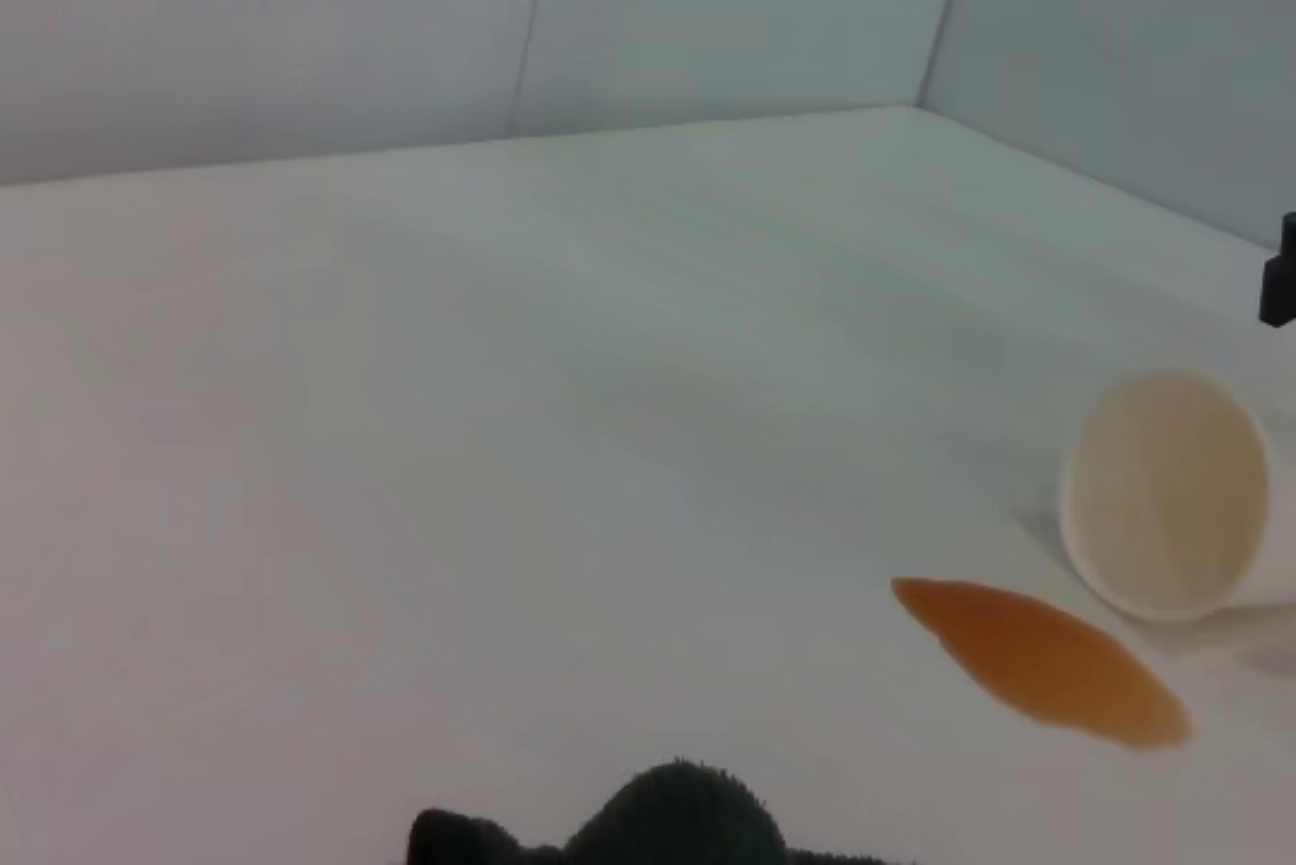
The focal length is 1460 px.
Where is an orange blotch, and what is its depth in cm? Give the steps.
Location: (1041, 661)
Edge pixels: (895, 581), (1185, 739)
Span in the image = √((1185 - 895)² + (739 - 581)²) = 330 px
True span ≈ 8.2 cm
Distance = focal length · true span / span in the image = 1460 · 8.2 / 330 = 36.3 cm
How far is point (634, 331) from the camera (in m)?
0.503
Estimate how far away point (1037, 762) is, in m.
0.342
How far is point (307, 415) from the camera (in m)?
0.388
